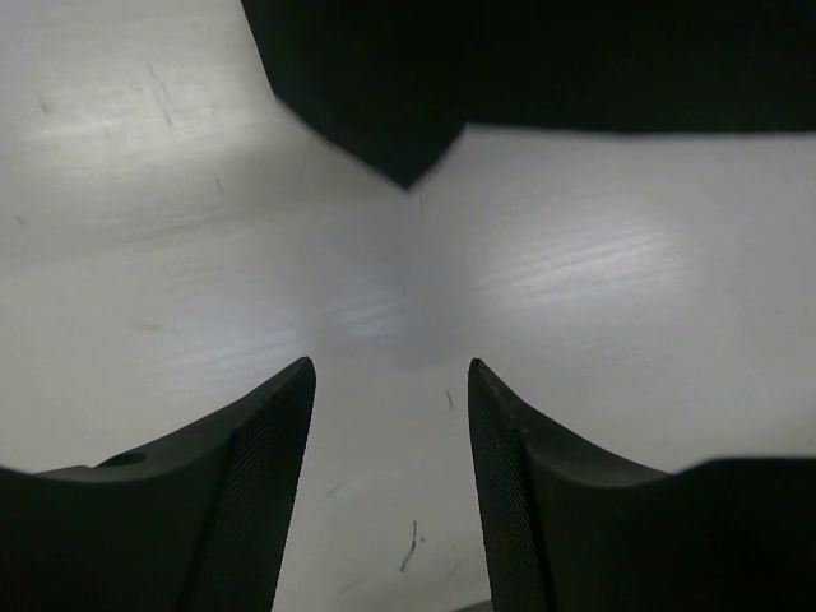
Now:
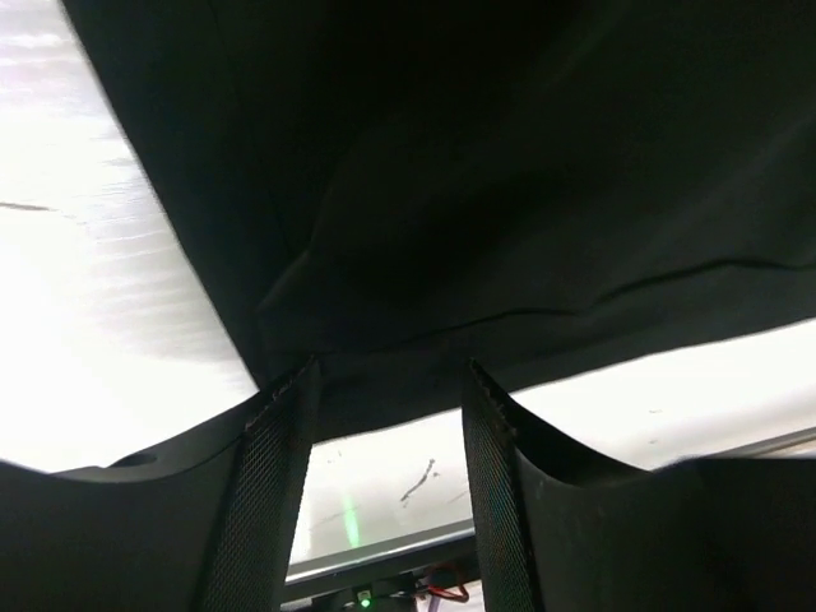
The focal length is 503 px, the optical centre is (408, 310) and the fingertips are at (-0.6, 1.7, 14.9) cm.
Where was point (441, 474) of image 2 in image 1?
[427, 540]
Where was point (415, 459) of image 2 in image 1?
[400, 523]
